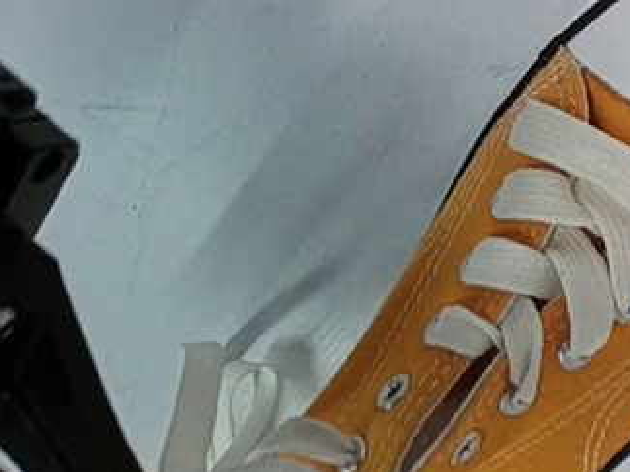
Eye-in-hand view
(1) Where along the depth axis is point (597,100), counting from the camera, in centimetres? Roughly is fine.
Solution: Point (597,100) sits about 15 cm away.
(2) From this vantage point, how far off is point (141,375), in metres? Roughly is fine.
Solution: 0.27 m.
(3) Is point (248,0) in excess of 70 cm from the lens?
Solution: no
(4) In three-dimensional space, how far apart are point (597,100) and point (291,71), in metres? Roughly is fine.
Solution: Best guess: 0.13 m.
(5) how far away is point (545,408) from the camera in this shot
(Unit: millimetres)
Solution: I'd say 146 mm.
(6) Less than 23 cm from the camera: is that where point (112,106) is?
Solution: no
